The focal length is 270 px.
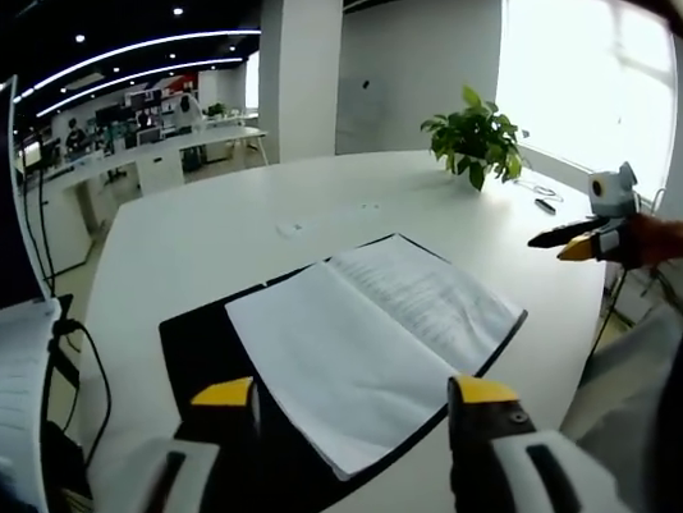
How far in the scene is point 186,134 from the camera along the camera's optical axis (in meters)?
2.497

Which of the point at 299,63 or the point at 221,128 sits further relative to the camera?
the point at 221,128

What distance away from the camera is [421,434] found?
222mm

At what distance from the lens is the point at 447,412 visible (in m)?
0.242

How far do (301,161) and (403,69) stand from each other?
2.353 meters

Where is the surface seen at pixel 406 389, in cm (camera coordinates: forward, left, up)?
(26.4, -7.0, -14.6)

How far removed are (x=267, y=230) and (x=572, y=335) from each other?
634mm

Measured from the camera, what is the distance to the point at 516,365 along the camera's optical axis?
0.285m

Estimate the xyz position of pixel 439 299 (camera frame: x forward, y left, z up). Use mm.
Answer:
(386, -148, -66)

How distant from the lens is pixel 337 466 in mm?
195

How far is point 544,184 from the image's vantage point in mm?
1207

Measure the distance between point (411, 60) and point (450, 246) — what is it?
287.8 centimetres

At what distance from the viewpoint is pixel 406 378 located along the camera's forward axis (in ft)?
0.907

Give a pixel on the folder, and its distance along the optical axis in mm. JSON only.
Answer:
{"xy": [198, 349], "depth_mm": 302}

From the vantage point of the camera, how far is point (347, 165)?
1.070m

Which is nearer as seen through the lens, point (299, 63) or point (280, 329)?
point (280, 329)

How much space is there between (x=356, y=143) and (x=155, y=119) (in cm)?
351.2

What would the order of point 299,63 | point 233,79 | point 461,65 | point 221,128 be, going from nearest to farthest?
point 461,65, point 299,63, point 221,128, point 233,79
